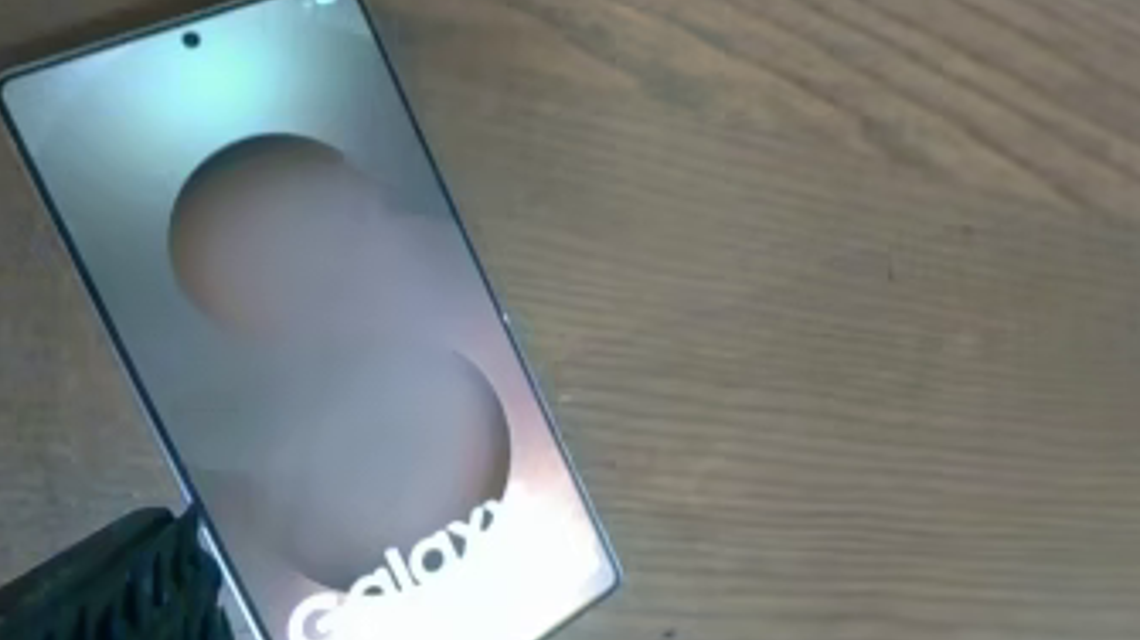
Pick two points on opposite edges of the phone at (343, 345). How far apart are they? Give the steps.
Physical span ≈ 7.5 cm
Edges: (160, 435), (484, 277)
Span in pixels = √((484 - 160)² + (435 - 277)²) = 360 px
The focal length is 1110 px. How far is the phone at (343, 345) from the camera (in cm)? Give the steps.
Depth = focal length × physical span / span in pixels = 1110 × 7.5 / 360 = 23.1 cm
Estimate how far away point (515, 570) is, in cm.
25.7
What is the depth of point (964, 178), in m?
0.377
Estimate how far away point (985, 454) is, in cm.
36.5
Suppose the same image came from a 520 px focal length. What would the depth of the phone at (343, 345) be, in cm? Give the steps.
Depth = focal length × physical span / span in pixels = 520 × 7.5 / 360 = 10.8 cm
